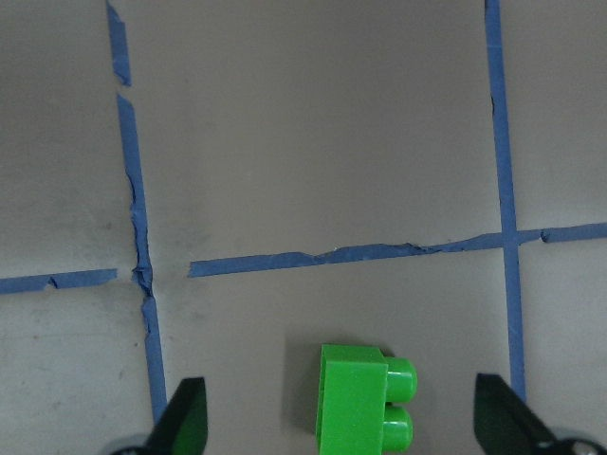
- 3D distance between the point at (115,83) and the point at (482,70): 0.24 metres.
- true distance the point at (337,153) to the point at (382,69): 0.06 metres.
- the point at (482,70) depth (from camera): 0.28 metres.
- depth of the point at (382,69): 0.28 metres.
